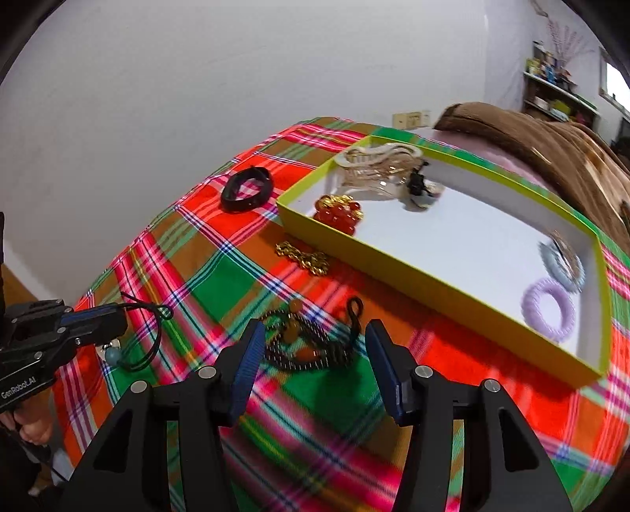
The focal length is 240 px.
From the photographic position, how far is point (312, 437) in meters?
0.103

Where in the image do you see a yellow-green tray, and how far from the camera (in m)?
(433,284), 0.119 m

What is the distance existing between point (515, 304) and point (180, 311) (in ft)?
0.822

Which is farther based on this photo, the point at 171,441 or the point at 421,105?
the point at 421,105

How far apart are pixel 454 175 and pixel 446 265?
111mm

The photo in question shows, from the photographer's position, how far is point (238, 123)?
26.92 inches

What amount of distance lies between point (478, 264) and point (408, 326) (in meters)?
0.077

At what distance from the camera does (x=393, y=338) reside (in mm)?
132

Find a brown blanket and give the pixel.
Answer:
(551, 150)

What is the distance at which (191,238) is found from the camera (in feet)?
0.715

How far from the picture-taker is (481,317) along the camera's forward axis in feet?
0.352

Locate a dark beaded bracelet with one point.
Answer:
(307, 347)

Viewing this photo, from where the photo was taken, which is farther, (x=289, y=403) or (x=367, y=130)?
(x=367, y=130)

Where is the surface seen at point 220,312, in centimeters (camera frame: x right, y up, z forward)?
(-6.7, -3.4, 16.3)

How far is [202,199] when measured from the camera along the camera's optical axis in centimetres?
26.1

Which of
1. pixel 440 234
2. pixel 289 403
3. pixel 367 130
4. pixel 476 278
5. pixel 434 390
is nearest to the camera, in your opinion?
pixel 434 390

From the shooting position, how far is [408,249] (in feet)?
0.557

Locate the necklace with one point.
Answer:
(152,315)

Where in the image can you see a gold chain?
(303, 256)

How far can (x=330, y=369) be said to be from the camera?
0.419 ft

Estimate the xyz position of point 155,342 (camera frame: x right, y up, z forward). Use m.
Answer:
(-0.121, -0.060, 0.150)

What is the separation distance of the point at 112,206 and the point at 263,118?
626 millimetres

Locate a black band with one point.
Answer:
(246,189)
